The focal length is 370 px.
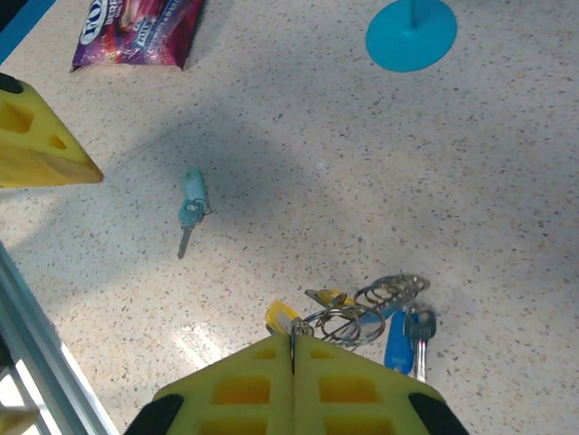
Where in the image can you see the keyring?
(336, 320)

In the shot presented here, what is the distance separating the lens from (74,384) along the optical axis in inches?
13.24

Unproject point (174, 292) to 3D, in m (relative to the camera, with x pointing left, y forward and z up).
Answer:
(0.101, 0.320, -0.066)

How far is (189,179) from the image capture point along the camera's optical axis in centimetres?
34.3

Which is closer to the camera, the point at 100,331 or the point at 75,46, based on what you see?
the point at 100,331

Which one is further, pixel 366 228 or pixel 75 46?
pixel 75 46

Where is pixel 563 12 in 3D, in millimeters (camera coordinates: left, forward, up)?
(-212, 281, 158)

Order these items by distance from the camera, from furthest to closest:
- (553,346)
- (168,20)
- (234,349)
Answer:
(168,20) > (234,349) > (553,346)

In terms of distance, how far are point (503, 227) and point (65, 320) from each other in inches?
15.32

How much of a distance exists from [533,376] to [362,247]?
0.448 ft

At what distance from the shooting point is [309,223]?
0.300 m

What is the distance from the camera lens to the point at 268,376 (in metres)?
0.070

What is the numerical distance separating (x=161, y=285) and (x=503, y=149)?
30.1 centimetres

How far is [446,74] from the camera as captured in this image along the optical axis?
0.296 meters

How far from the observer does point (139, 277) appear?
33.5 centimetres

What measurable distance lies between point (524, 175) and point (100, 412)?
39.2 cm

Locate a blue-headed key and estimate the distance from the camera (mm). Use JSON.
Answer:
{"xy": [397, 341], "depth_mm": 246}

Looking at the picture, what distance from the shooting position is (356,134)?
1.007 ft

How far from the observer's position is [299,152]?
0.319m
